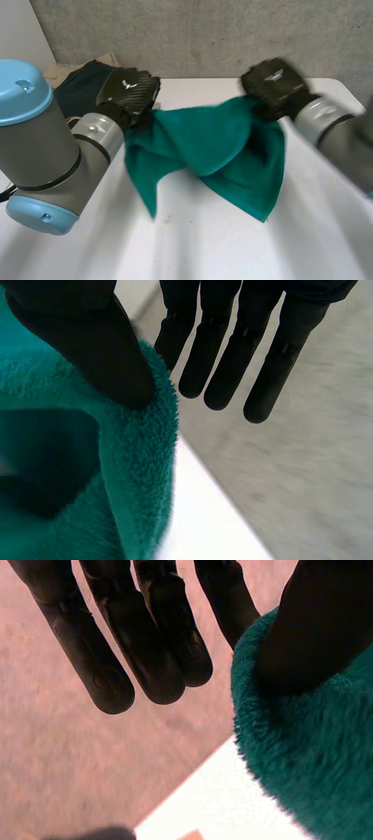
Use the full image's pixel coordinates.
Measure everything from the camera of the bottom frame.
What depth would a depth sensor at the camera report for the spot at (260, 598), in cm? 78.3cm.
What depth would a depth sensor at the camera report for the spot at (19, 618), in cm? 60.7cm.
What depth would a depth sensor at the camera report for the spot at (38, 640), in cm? 61.6cm.
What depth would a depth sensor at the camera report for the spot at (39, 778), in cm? 60.9cm.
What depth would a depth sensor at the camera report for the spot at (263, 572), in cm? 78.8cm.
